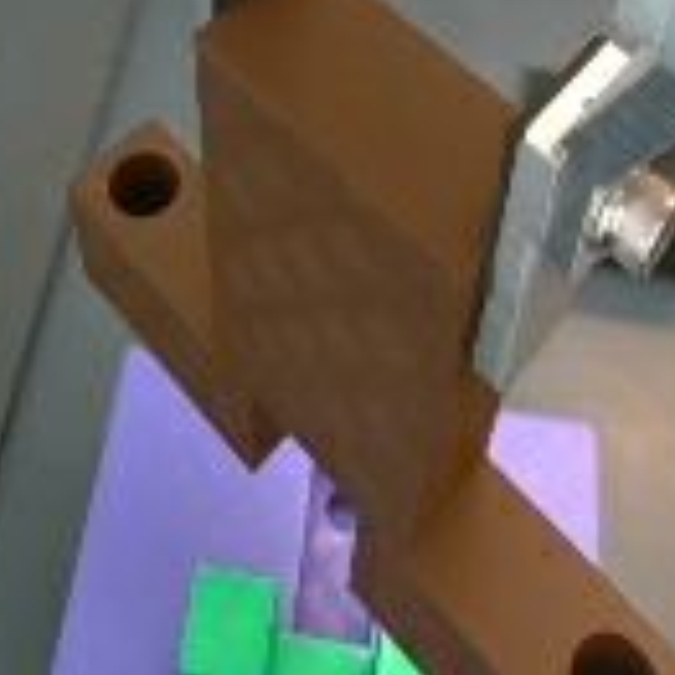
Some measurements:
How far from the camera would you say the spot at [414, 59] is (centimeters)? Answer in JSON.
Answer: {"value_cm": 15.0}
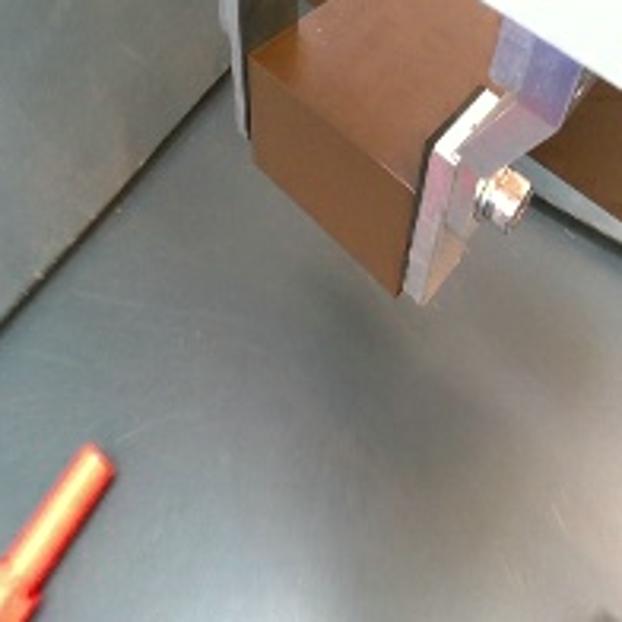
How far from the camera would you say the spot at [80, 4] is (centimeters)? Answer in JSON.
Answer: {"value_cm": 27.0}
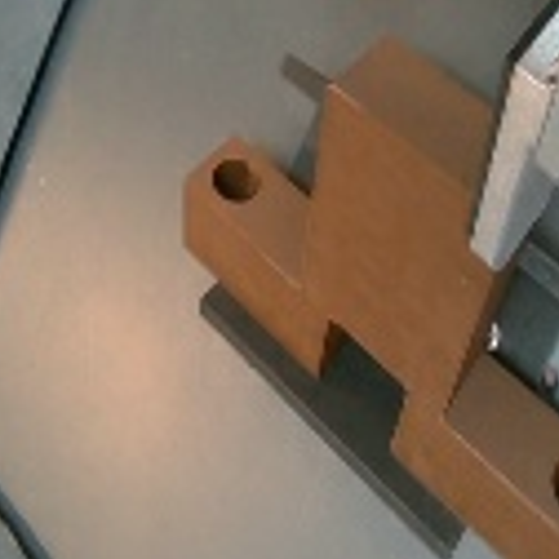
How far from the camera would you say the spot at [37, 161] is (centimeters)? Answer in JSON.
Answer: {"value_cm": 37.0}
